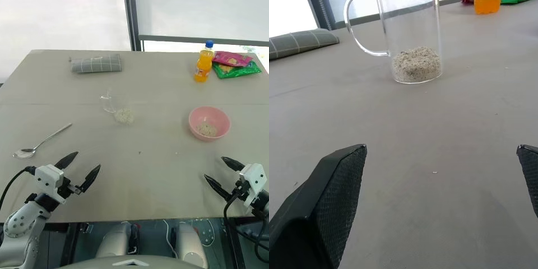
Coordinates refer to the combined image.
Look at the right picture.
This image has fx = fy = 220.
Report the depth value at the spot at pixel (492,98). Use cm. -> 20.0 centimeters
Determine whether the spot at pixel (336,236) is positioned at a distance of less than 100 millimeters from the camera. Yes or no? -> Yes
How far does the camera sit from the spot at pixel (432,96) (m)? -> 0.228 meters
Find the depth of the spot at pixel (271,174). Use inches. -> 6.9 inches
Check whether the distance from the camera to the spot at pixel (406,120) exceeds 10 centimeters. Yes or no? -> Yes
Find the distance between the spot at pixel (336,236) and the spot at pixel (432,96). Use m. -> 0.181 meters
